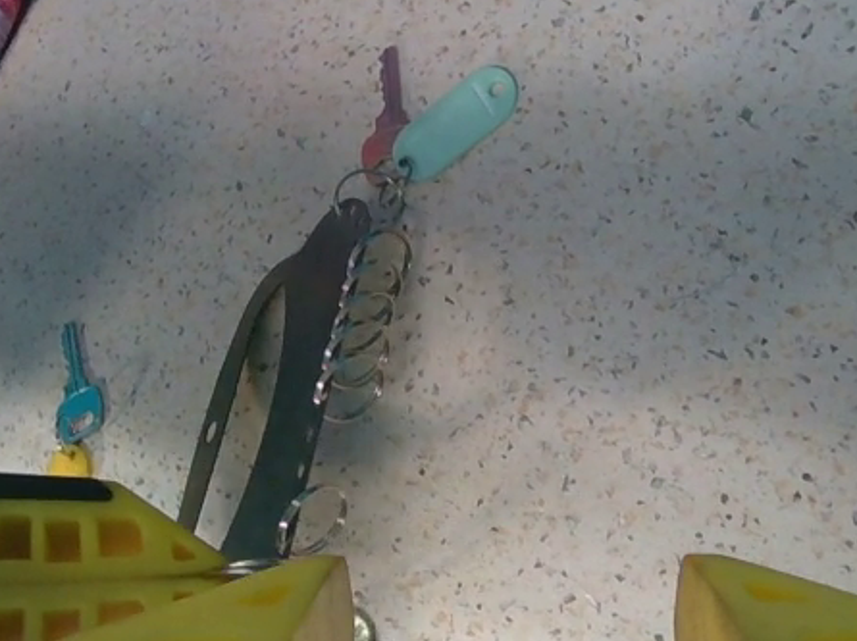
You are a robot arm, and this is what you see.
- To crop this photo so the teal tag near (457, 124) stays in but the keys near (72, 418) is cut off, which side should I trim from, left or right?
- Left.
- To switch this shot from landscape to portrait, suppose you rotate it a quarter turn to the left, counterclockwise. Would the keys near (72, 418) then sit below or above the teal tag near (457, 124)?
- Below.
